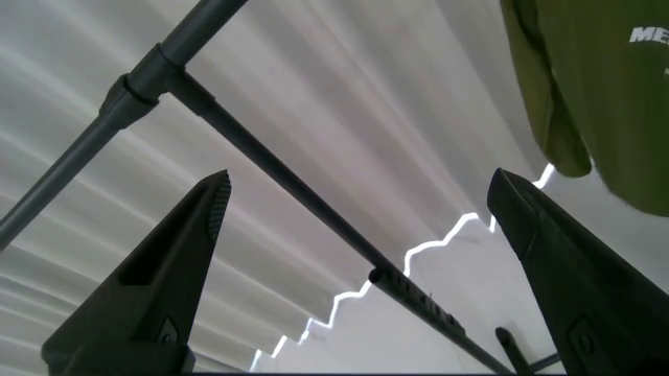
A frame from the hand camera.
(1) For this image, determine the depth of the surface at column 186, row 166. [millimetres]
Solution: approximately 983 millimetres
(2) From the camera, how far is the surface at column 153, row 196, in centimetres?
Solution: approximately 101.4 centimetres
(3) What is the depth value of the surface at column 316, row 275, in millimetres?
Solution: approximately 1368 millimetres
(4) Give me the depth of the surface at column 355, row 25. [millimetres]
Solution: approximately 863 millimetres
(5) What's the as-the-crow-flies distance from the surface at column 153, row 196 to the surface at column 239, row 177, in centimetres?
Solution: approximately 26.4 centimetres
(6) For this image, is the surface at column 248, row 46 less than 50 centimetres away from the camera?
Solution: no
